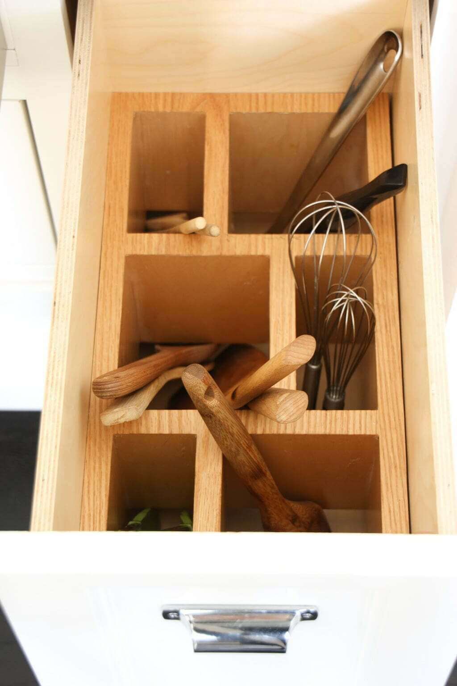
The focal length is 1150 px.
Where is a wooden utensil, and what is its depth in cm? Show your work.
Location: (248, 459)
Endpoints: (185, 370), (301, 530)
Size in the image = sqrt((301 - 185)^2 + (530 - 370)^2) = 198 px
Real size: about 15.5 cm
Depth = focal length * real size / size in the image = 1150 * 15.5 / 198 = 90.0 cm
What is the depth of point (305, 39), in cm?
98.3
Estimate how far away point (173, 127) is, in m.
1.043
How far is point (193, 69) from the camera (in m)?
1.005
